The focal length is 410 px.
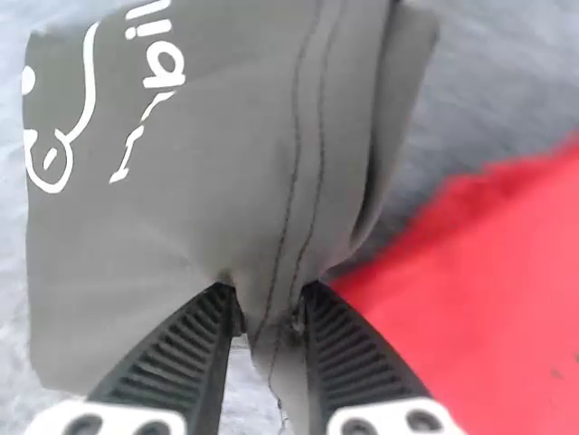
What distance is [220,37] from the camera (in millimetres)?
163

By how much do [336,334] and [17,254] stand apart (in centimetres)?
18.1

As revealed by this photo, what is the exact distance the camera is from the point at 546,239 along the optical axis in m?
0.148

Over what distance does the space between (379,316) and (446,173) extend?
0.253ft

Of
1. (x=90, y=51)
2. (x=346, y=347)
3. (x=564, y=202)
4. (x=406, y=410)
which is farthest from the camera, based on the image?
(x=90, y=51)

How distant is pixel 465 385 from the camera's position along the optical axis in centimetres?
16.2

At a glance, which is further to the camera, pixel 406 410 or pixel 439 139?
pixel 439 139

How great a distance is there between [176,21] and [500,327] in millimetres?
176

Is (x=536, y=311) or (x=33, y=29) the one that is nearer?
(x=536, y=311)

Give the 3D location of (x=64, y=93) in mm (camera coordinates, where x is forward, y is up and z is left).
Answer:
(177, 54, 101)

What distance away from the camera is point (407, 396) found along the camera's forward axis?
0.275ft

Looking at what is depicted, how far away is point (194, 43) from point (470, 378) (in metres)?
0.173

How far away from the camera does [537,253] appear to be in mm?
149

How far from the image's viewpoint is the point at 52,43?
180mm

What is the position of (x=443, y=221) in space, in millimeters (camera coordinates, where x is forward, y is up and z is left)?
(160, -1, -57)

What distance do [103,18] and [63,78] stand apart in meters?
0.031

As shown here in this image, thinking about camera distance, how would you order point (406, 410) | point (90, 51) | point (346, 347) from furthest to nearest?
point (90, 51) > point (346, 347) > point (406, 410)

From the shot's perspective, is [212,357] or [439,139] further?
[439,139]

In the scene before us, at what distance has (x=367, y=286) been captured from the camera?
165 millimetres

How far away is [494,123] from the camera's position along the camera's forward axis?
19.0 centimetres

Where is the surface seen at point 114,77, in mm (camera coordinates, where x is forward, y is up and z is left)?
(173, 59, 78)

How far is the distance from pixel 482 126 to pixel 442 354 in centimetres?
10.5

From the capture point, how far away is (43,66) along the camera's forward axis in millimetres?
179
